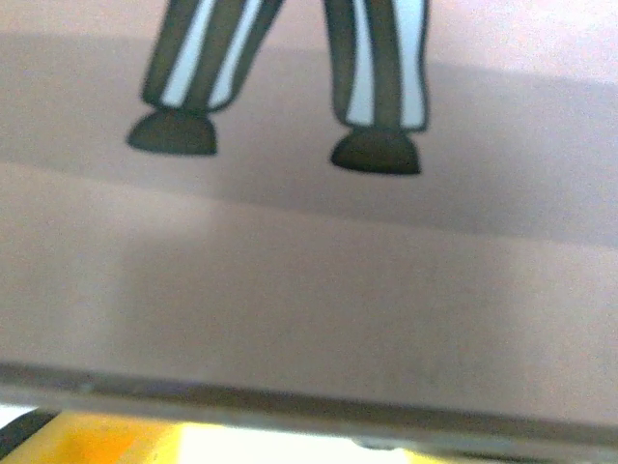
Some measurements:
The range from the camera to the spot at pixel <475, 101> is 0.031 m.
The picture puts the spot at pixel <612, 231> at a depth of 0.027 m.
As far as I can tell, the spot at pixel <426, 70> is 0.031 m from the camera.
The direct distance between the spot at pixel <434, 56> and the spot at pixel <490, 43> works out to 0.005 m.
